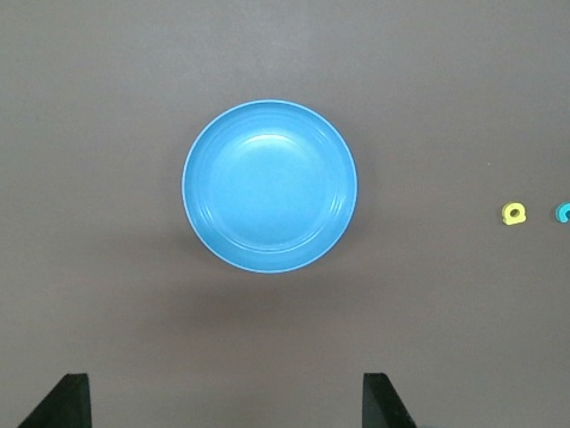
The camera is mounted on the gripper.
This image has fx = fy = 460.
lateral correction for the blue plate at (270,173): right
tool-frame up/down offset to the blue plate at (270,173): up by 6.9 centimeters
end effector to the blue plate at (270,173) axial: 38.2 centimeters
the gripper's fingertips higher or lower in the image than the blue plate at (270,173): lower
